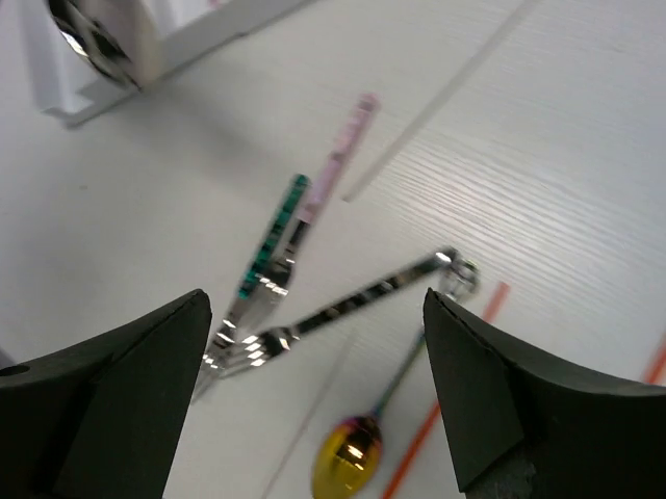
the depth at the green fork at pixel 269,251?
341 mm.
Distance of the table at pixel 541,156 from the lens?
285 mm.
Is the spot at 165,418 at less than 200 mm from the camera? Yes or no?
Yes.
What is the depth value of the spot at 523,460?
73 mm.
Find the distance between the spot at 438,212 and the camera.
305 mm.
Depth check: which is nearer the camera, the spot at 361,199 or the spot at 552,248?
The spot at 552,248.
I want to know how far the spot at 438,212 is from the green fork at pixel 269,251.
140 mm.
Let me check the distance from the spot at 165,418 to the table at pixel 541,156.
284 mm.
